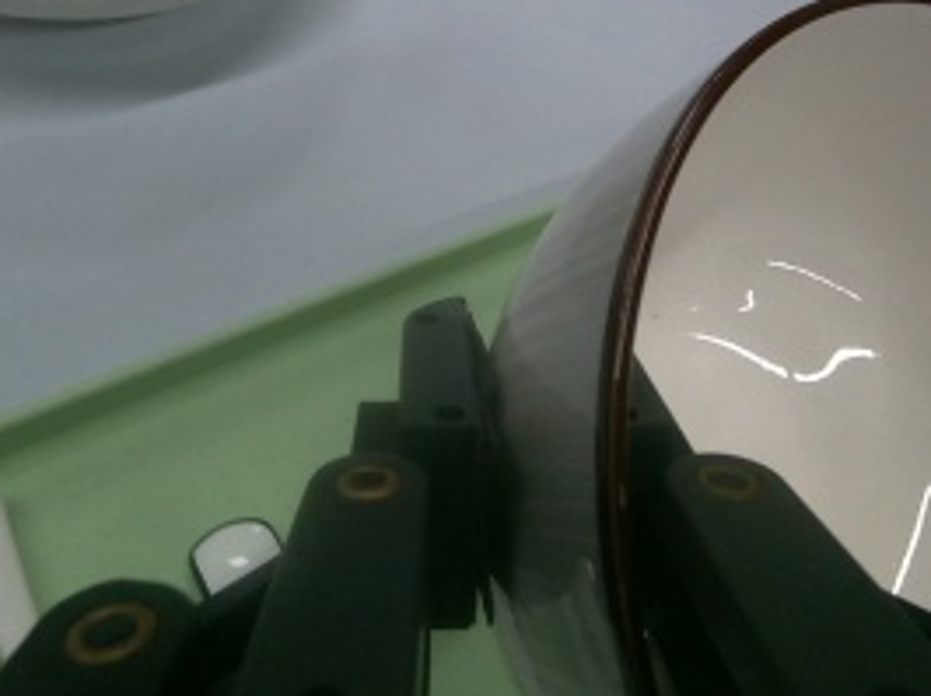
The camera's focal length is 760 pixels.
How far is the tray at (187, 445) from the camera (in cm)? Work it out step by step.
Physical size: about 4.1 cm
Opposite edges: (77, 393), (171, 581)
Size in pixels = sqrt((171 - 77)^2 + (581 - 393)^2) = 210 px
Depth = focal length * physical size / size in pixels = 760 * 4.1 / 210 = 14.8 cm
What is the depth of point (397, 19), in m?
0.239
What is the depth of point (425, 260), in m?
0.190
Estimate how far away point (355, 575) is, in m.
0.057
